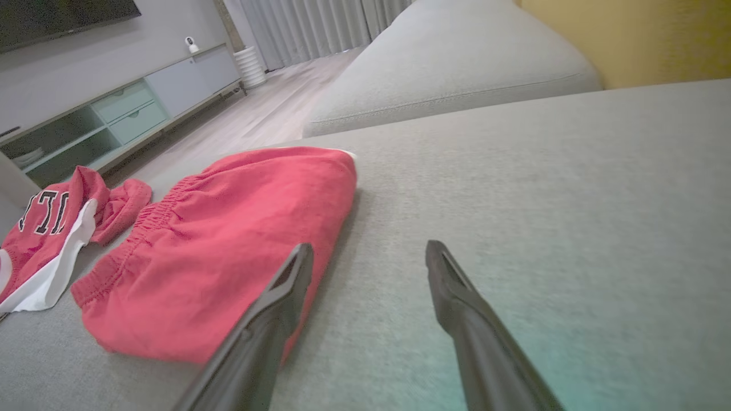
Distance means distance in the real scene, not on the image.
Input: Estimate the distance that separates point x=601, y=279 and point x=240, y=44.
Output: About 3.8 m.
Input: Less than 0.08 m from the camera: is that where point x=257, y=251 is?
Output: No.
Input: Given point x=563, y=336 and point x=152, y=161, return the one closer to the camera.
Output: Point x=563, y=336.
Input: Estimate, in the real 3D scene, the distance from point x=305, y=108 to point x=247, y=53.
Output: About 1.7 m.
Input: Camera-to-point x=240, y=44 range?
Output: About 3.0 m.
